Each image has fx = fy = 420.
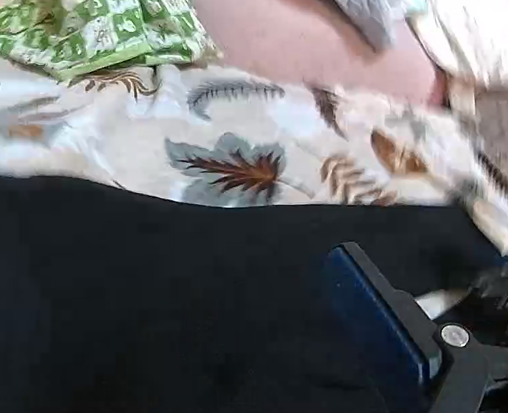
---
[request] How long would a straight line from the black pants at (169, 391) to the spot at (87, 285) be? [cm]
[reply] My estimate is 7.7 centimeters.
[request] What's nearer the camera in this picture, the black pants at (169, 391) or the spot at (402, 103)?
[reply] The black pants at (169, 391) sits closer.
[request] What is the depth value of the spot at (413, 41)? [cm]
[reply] That's 80.5 centimeters.
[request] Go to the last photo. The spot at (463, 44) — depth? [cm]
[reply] Around 81.1 centimeters.
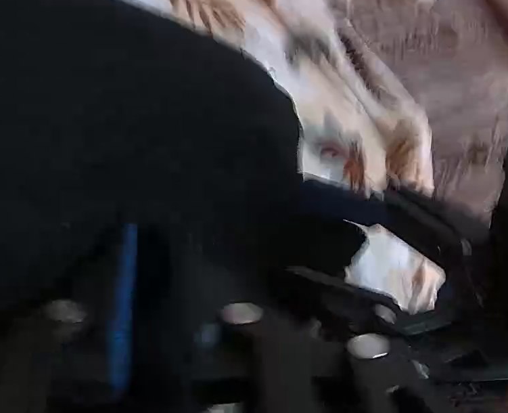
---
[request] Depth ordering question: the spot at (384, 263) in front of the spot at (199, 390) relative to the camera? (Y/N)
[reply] N
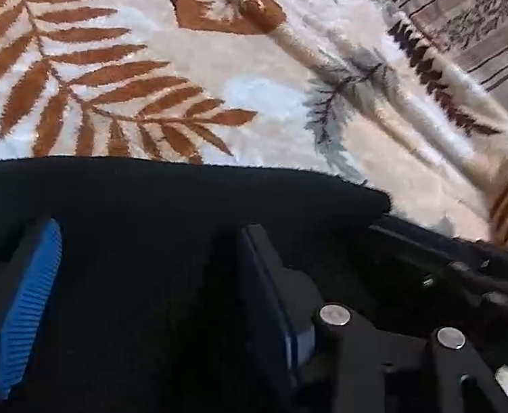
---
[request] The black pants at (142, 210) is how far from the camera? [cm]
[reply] Around 13.4 centimeters.
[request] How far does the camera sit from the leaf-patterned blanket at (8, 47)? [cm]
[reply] 15.7 centimeters.
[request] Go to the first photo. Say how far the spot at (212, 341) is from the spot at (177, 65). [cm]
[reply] I get 43.0 centimeters.
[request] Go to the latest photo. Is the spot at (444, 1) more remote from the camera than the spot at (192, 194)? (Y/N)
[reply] Y
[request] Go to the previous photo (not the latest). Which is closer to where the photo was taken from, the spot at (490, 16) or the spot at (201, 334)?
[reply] The spot at (201, 334) is closer to the camera.
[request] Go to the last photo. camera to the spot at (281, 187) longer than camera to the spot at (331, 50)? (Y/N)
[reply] N
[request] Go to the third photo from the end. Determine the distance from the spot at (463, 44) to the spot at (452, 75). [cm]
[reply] 8.0 centimeters or so.
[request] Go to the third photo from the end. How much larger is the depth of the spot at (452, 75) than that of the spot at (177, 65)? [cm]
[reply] Roughly 31.3 centimeters farther from the camera.
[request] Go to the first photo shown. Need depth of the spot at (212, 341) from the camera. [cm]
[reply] It's 24.1 centimeters away.
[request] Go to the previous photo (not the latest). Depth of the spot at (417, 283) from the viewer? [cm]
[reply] 41.1 centimeters.
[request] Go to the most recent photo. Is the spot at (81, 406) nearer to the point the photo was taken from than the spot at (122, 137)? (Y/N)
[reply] Y
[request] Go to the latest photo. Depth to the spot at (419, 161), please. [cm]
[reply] Its depth is about 30.8 centimeters.
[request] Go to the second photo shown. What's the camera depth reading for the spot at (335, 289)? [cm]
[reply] Roughly 15.6 centimeters.
